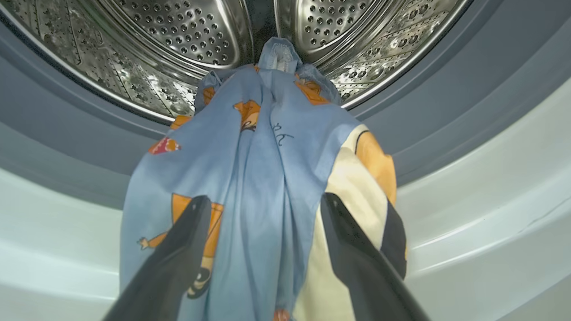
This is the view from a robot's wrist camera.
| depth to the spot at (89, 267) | 17.5cm. |
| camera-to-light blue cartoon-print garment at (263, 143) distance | 15.1cm. |
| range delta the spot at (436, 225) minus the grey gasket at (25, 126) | 7.1cm. |
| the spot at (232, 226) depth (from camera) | 12.7cm. |
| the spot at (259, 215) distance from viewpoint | 12.9cm. |
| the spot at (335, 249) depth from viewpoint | 8.5cm. |
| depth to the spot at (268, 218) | 12.8cm. |
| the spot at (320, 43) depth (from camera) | 45.2cm. |
